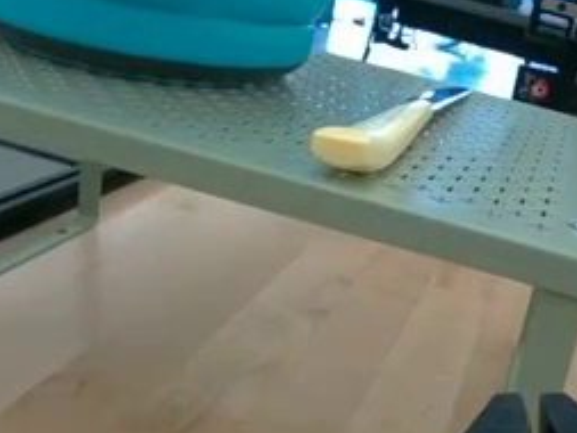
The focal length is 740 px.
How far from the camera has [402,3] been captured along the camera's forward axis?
1.273 meters

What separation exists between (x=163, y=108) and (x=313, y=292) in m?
0.245

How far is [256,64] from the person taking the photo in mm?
314

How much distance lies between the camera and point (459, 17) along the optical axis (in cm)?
121.0

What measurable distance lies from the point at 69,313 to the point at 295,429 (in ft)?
0.495

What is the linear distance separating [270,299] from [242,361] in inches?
2.87

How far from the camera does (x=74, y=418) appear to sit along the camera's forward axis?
34.9 cm

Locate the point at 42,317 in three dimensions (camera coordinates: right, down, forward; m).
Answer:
(-0.127, 0.055, 0.426)

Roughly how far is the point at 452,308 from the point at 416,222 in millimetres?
307

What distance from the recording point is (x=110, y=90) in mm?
279

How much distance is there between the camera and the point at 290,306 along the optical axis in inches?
18.35

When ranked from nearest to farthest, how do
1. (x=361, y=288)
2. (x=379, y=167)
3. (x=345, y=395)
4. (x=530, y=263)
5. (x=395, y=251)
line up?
(x=530, y=263), (x=379, y=167), (x=345, y=395), (x=361, y=288), (x=395, y=251)

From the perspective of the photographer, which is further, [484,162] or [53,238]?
[53,238]

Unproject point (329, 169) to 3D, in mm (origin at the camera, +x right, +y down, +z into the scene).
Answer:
(13, -14, 225)

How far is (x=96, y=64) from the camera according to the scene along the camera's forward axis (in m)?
0.302

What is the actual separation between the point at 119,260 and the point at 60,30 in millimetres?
234

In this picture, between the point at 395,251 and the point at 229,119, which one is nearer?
the point at 229,119

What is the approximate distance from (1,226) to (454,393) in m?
0.303

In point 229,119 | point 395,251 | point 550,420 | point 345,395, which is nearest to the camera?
point 550,420

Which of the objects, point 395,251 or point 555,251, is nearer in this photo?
point 555,251

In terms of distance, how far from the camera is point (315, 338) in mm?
433

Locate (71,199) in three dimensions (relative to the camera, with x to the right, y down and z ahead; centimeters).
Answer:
(-14.9, -1.0, 57.8)

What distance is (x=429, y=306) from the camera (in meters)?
0.488
